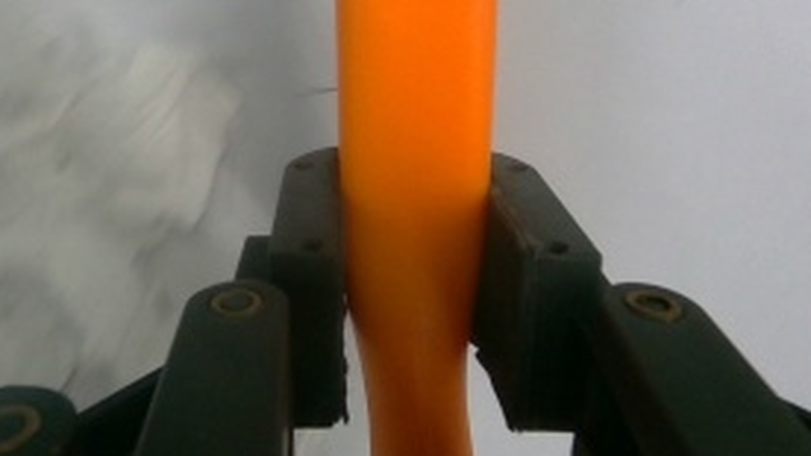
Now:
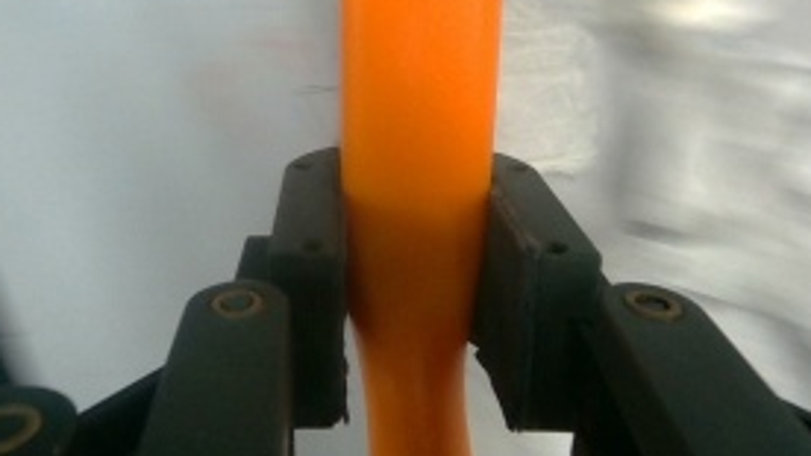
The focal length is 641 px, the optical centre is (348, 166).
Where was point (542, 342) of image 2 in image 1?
on the gripper
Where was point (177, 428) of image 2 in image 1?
on the gripper
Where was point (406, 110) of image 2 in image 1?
moved
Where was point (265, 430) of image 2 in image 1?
on the gripper
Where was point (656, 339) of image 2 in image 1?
on the gripper
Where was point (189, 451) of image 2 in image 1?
on the gripper
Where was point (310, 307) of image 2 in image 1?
on the gripper
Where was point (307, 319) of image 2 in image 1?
on the gripper
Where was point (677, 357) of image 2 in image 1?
on the gripper
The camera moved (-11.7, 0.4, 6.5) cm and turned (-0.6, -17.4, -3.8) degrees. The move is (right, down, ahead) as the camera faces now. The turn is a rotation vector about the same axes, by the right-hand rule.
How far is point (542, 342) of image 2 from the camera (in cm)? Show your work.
Same point in image 1: it moves with the camera, so can't triangulate
Depth ≈ 7.6 cm
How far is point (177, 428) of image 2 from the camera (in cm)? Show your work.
Same point in image 1: it moves with the camera, so can't triangulate
Depth ≈ 5.3 cm
